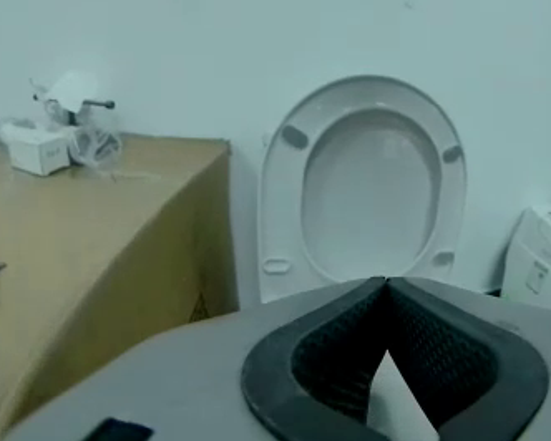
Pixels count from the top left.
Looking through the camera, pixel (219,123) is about fifty-five centimetres away.
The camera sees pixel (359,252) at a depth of forty-one centimetres.
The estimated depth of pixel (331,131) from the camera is thirty-four centimetres.
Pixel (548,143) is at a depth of forty-eight centimetres.
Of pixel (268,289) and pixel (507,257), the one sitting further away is pixel (507,257).
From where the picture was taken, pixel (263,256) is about forty centimetres away.
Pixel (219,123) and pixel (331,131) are thirty-one centimetres apart.
